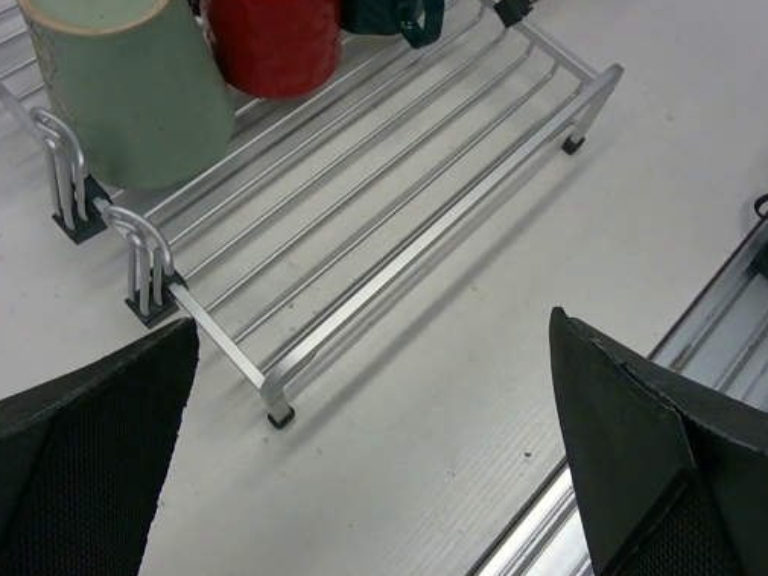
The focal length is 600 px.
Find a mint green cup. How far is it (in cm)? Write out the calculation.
Position in the image: (133, 78)
Edges: (46, 88), (195, 22)
Apparent span = sqrt((195 - 46)^2 + (88 - 22)^2) = 163 px
True span ≈ 8.2 cm
Depth = focal length * true span / apparent span = 600 * 8.2 / 163 = 30.2 cm
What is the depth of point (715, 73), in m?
0.519
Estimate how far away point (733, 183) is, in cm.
47.4
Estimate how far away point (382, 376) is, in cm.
37.5
